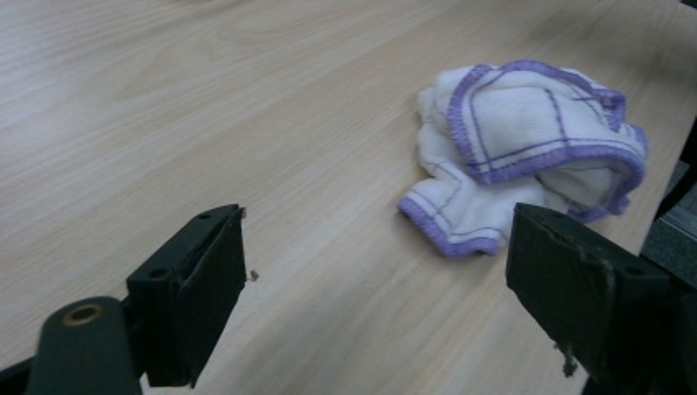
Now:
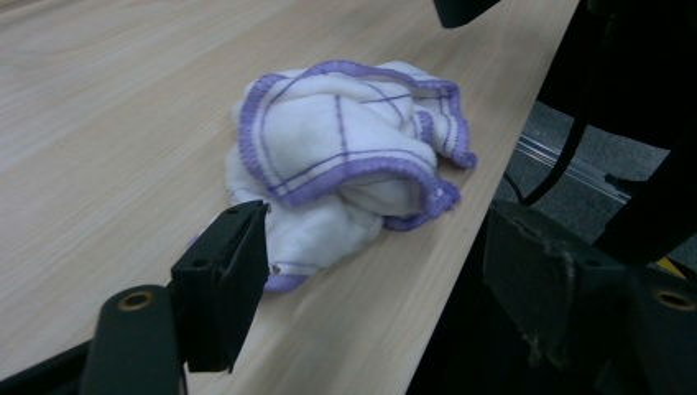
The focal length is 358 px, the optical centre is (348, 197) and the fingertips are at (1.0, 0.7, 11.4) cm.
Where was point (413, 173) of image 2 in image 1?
[636, 163]
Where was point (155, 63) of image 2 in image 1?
[341, 49]
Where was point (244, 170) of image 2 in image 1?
[448, 146]
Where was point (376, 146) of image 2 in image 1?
[595, 136]
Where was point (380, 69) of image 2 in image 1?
[566, 73]
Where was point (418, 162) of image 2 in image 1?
[636, 154]
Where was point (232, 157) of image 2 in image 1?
[429, 134]
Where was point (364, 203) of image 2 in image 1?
[563, 188]
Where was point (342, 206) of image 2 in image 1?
[542, 188]
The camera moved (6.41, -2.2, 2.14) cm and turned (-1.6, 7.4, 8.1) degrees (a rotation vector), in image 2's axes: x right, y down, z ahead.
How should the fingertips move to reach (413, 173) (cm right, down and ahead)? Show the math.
Same point in image 1: (636, 163)
Lens distortion: small
With the camera's turn undone = (636, 163) rotated by (1.6, -7.4, -8.1) degrees = (560, 122)
Shift in x = 560 - 413 = 147 px
Pixels from centre = 560 - 348 = 212 px
Depth = (focal length * move right - pixels from centre * move ahead) / shift = (358 * 6.41 - 212 * 2.14) / 147 = (2294.78 - 453.68) / 147 = 1841.1 / 147 = 12.5 cm
Right of the camera = (x - centre x) * depth / focal length = (413 - 348) * 12.5 / 358 = 2.3 cm
Down from the camera = (y - centre y) * depth / focal length = (173 - 197) * 12.5 / 358 = -0.8 cm
Offset = (right, down, depth) - fingertips = (2.3, -0.8, 12.5) - (1.0, 0.7, 11.4) = (1.3, -1.5, 1.1) cm
Between the fingers? no
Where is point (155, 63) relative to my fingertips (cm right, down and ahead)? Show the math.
Same point in image 1: (341, 49)
Lens distortion: small
With the camera's turn undone = (341, 49) rotated by (1.6, -7.4, -8.1) degrees = (272, 41)
Shift in x = 272 - 155 = 117 px
Pixels from centre = 272 - 348 = -76 px
Depth = (focal length * move right - pixels from centre * move ahead) / shift = (358 * 6.41 - (-76) * 2.14) / 117 = (2294.78 - (-162.64)) / 117 = 2457.42 / 117 = 21.0 cm
Right of the camera: about -11.5 cm
Down from the camera: about -7.9 cm
Offset = (right, down, depth) - fingertips = (-11.5, -7.9, 21.0) - (1.0, 0.7, 11.4) = (-12.5, -8.6, 9.6) cm
Between the fingers? no
